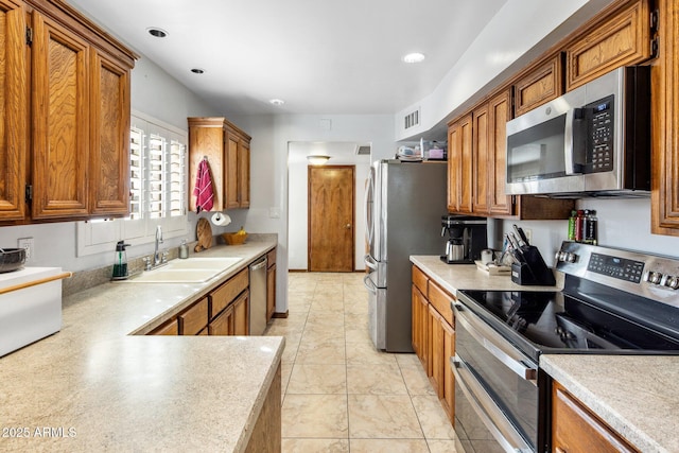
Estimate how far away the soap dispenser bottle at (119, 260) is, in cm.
225.8
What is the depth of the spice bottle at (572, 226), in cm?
197.0
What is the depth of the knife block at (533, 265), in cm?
208.2
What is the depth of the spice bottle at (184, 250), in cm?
314.6
